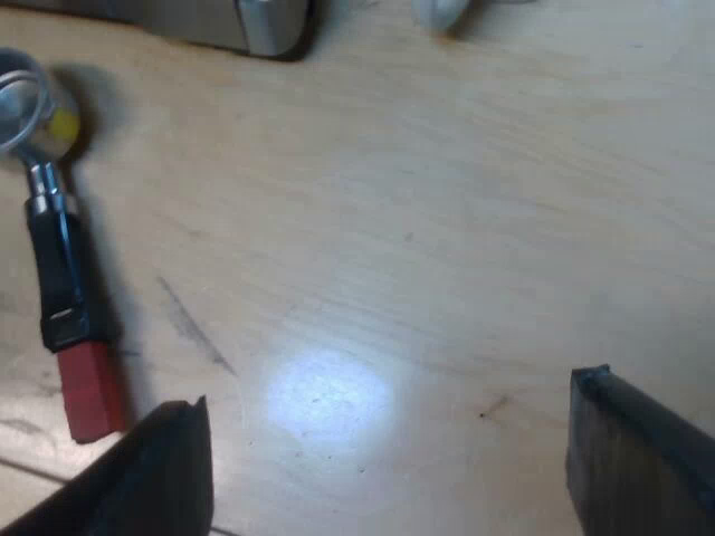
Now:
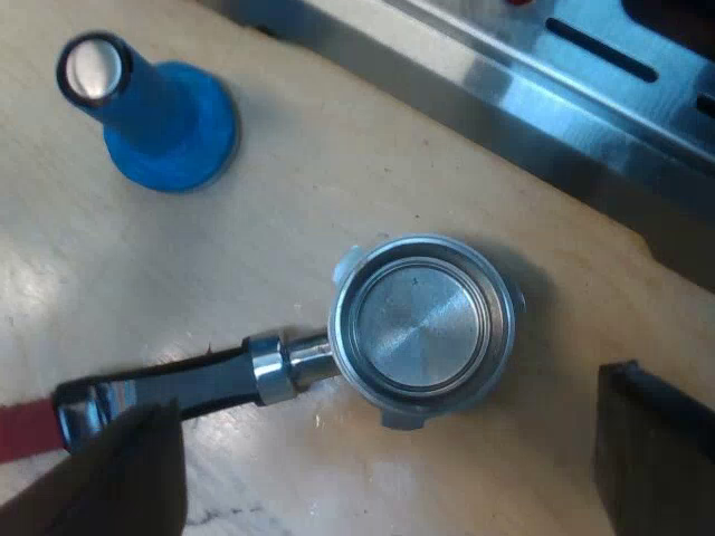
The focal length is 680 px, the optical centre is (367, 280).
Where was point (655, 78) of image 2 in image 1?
out of view
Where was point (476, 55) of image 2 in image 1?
out of view
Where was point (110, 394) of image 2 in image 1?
out of view
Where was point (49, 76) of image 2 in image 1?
out of view
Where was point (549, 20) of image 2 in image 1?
out of view
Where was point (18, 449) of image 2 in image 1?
out of view
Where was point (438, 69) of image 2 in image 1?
out of view
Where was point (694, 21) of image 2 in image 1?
out of view
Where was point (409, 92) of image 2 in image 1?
out of view
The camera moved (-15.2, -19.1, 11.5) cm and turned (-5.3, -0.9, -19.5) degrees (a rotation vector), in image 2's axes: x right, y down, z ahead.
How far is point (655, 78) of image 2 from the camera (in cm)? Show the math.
Match in image 1: out of view, so can't triangulate
Depth by eye ≈ 19.8 cm
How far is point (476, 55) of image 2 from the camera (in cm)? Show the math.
Match in image 1: out of view, so can't triangulate
Depth by eye ≈ 20.7 cm
